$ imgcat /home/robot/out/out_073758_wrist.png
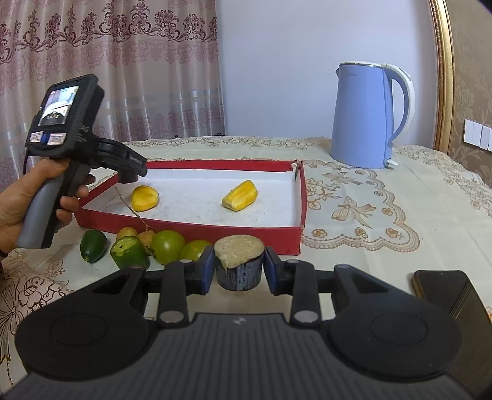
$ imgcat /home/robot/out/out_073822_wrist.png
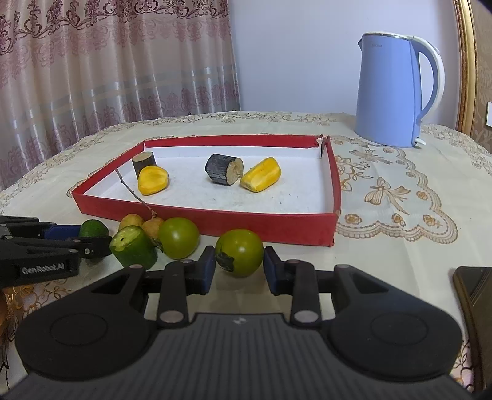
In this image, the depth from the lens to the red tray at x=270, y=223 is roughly 18 cm.
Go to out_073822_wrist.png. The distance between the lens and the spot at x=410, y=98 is 32 cm.
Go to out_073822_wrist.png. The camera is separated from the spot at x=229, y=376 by 4 cm.
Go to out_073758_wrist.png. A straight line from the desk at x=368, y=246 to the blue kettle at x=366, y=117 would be 31 cm long.
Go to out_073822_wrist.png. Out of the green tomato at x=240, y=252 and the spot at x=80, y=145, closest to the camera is the green tomato at x=240, y=252.
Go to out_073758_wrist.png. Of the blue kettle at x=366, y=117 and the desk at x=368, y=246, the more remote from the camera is the blue kettle.
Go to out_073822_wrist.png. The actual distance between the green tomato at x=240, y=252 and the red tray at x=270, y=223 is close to 6 cm.
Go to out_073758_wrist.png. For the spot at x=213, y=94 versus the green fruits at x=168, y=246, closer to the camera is the green fruits at x=168, y=246.
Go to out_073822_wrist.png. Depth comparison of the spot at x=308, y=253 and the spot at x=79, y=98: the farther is the spot at x=79, y=98.
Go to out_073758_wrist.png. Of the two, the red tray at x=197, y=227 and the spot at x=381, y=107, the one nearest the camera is the red tray at x=197, y=227.
